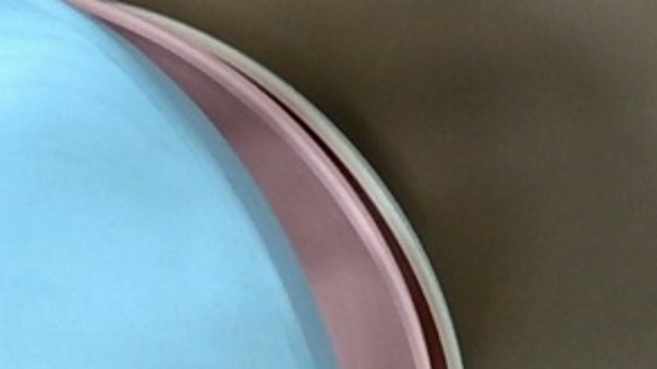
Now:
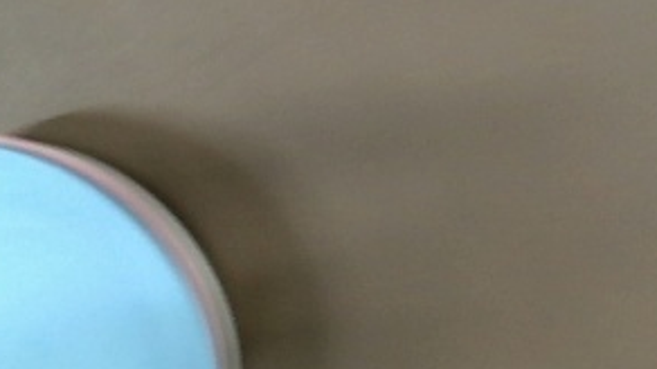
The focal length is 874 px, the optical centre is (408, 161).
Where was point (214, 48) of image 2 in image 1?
out of view
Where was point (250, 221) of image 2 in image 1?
[476, 116]
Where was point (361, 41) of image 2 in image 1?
out of view
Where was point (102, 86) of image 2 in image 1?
out of view
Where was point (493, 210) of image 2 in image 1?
out of view
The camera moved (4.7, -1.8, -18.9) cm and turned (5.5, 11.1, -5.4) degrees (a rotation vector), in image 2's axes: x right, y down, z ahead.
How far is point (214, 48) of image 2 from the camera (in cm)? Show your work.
Same point in image 1: out of view, so can't triangulate
Depth by eye ≈ 37.1 cm
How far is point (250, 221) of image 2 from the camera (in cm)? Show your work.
Same point in image 1: (476, 116)
Lens distortion: small
Corrected for the turn = (476, 116) rotated by (-5.5, -11.1, 5.4) degrees = (306, 199)
Shift in x = 306 - 250 = 56 px
Pixels from centre = 306 - 408 = -102 px
Depth = (focal length × move right - pixels from centre × move ahead) / shift = (874 × 4.7 - (-102) × (-18.9)) / 56 = (4107.8 - 1927.8) / 56 = 2180 / 56 = 38.9 cm
